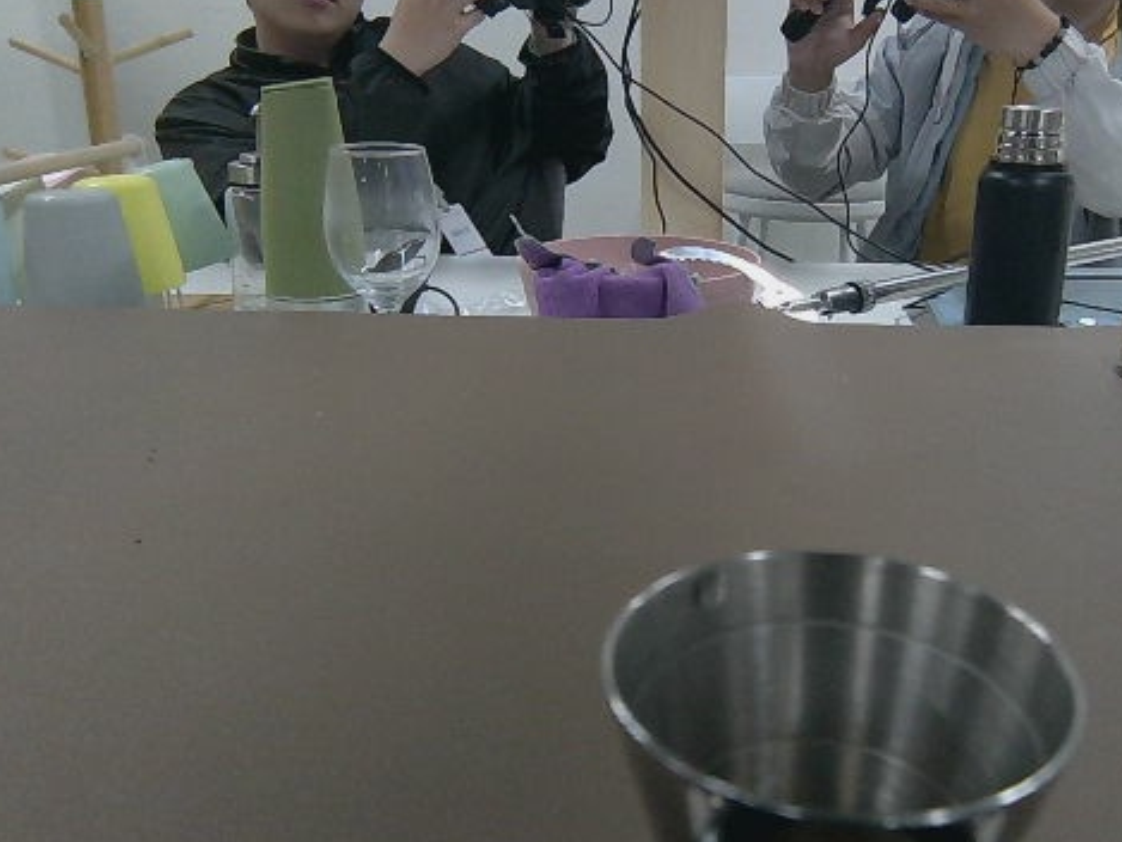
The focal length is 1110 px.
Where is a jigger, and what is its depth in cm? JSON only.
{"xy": [838, 737], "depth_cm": 17.9}
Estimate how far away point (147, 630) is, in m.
0.333
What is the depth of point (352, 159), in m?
0.719
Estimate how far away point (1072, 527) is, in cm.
41.5
